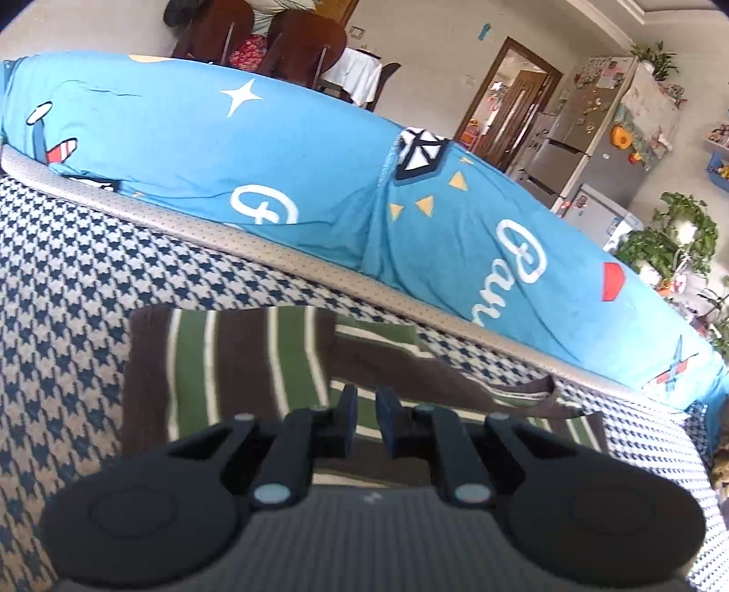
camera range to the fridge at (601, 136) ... 63.8 in
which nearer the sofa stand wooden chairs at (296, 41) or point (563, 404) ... Point (563, 404)
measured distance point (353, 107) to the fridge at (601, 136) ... 87.1 in
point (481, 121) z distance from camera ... 152.2 in
